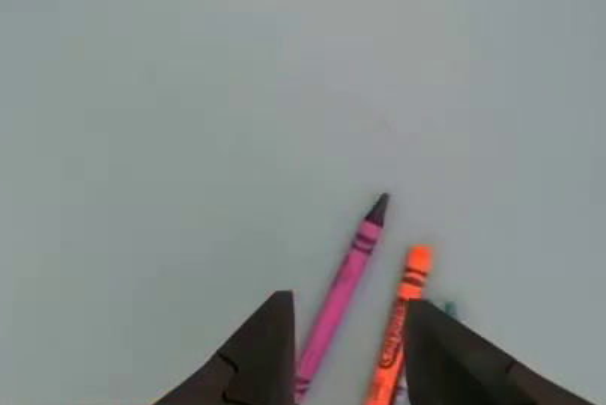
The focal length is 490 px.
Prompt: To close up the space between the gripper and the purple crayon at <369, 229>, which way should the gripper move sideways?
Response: right

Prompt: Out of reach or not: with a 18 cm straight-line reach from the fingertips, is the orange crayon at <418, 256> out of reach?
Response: no

